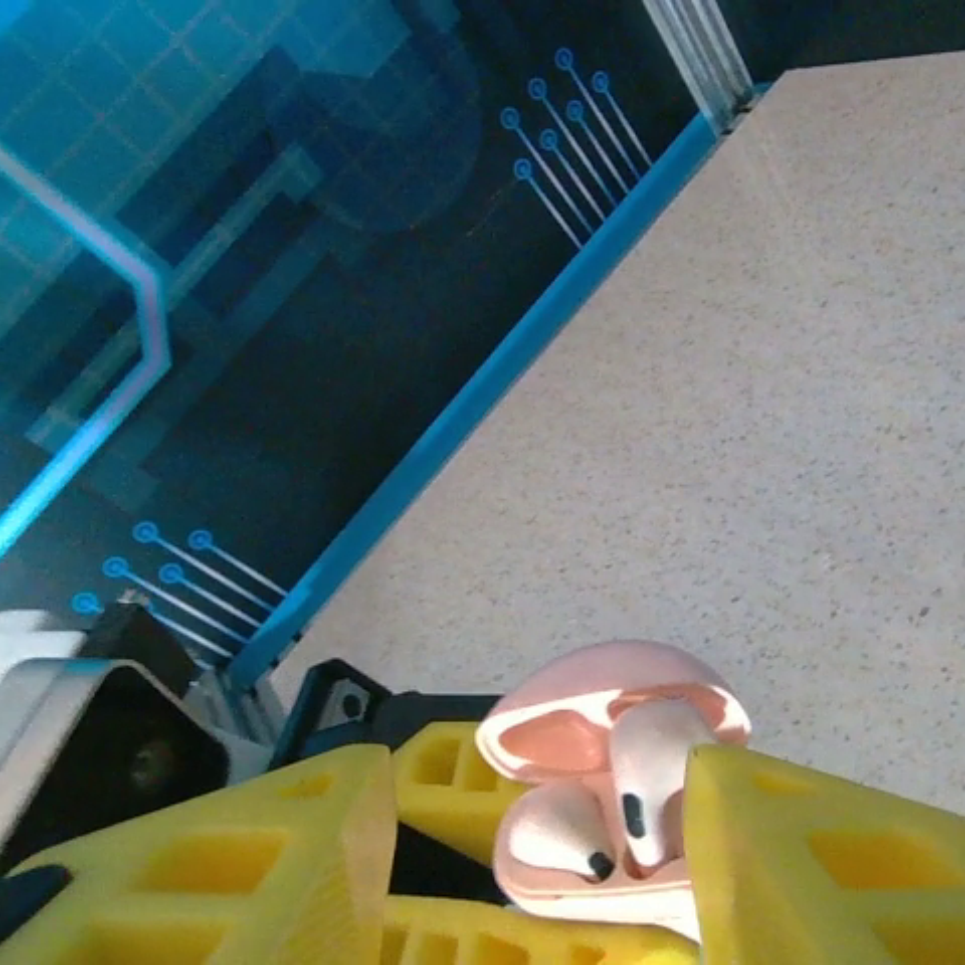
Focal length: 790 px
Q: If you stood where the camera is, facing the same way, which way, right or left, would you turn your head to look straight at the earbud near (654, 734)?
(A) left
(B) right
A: B
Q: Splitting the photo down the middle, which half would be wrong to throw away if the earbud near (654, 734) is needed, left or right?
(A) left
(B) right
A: B
